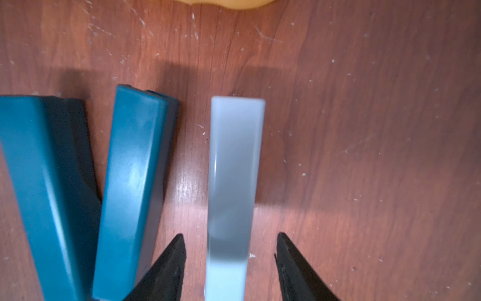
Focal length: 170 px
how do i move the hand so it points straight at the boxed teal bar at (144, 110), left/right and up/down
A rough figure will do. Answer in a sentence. In the plane perpendicular to the gripper's axis, the tool must move to align with the boxed teal bar at (144, 110) by 5cm to the left and 7cm up.
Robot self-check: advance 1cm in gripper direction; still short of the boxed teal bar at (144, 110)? yep
